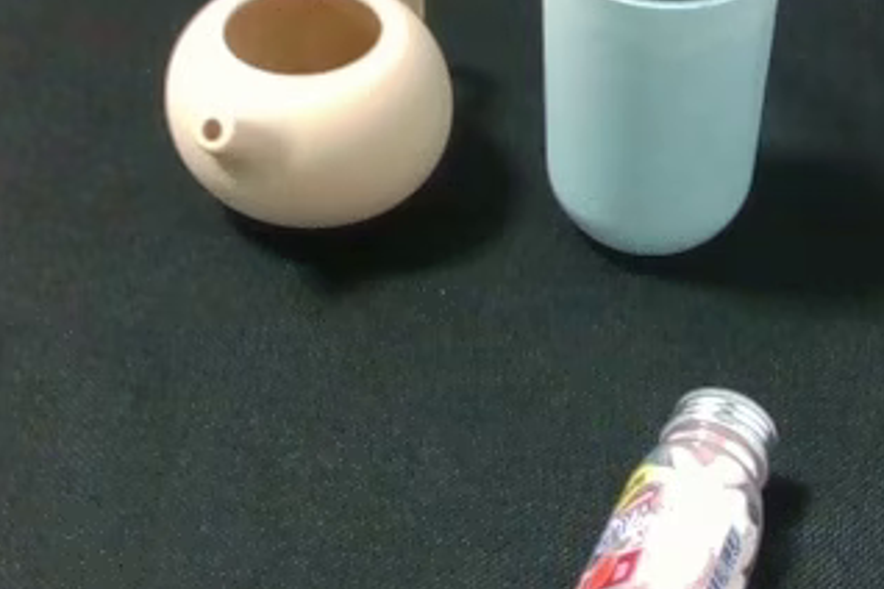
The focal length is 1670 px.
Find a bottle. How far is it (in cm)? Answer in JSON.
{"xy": [671, 582], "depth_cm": 41.1}
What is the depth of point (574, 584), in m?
0.45
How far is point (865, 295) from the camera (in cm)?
52.7
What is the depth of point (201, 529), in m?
0.46
